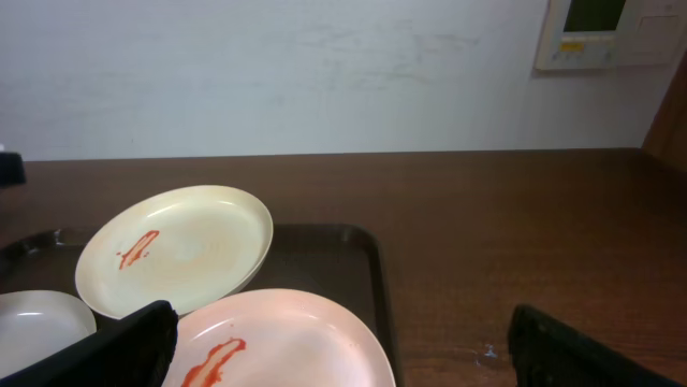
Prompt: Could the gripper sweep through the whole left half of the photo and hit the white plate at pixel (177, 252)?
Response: yes

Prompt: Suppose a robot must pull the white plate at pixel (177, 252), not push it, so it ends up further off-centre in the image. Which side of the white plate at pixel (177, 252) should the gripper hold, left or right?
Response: left

